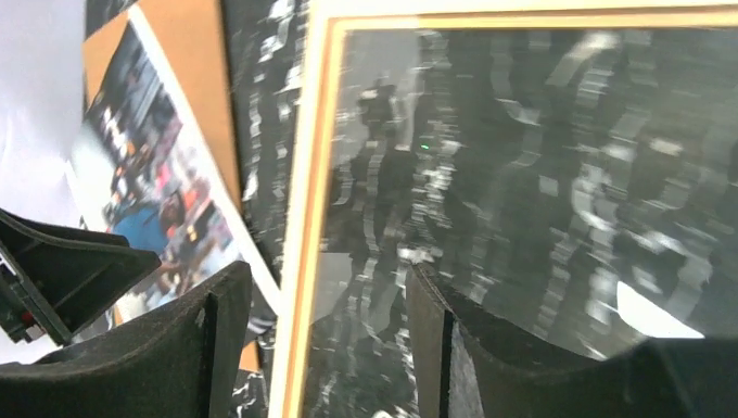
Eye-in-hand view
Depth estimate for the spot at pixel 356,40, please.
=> About 34.7 centimetres
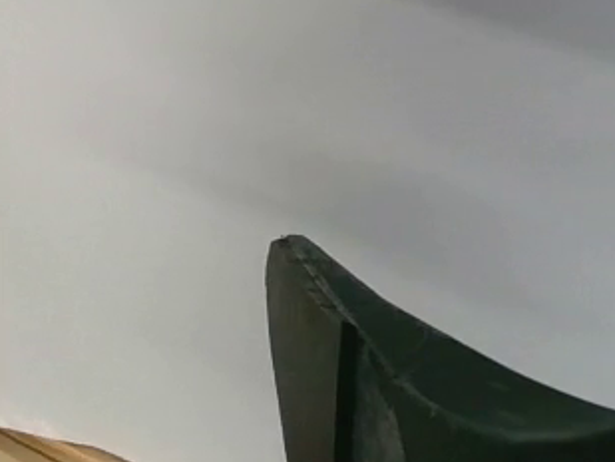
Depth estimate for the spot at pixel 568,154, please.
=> About 21.3 centimetres
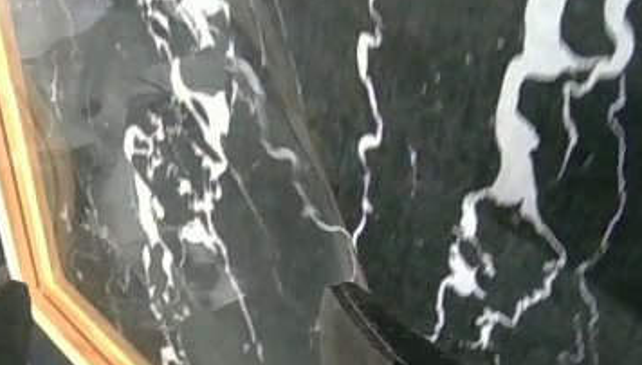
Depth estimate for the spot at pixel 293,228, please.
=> About 22.0 centimetres
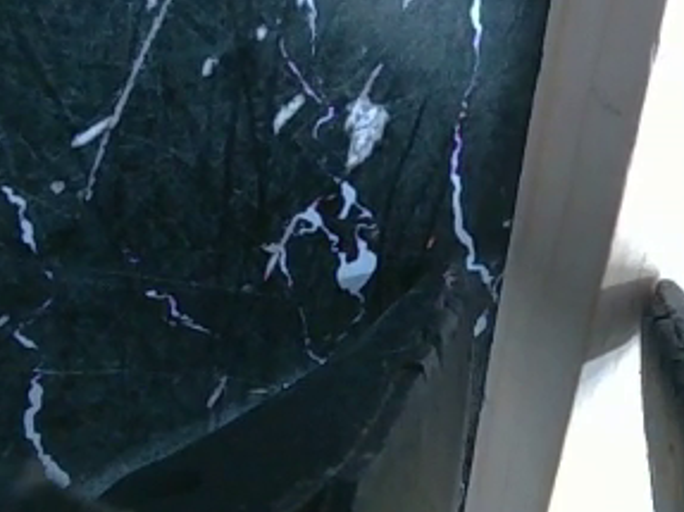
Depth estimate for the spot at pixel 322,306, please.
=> About 14.3 centimetres
